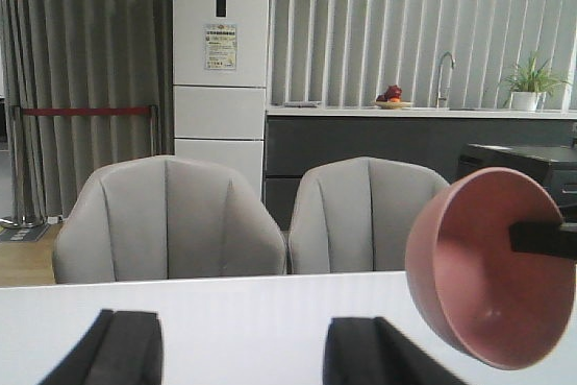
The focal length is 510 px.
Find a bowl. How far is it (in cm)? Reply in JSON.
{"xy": [497, 303], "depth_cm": 38.2}
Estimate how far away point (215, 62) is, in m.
3.17
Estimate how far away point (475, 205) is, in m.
0.37
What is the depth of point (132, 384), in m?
0.09
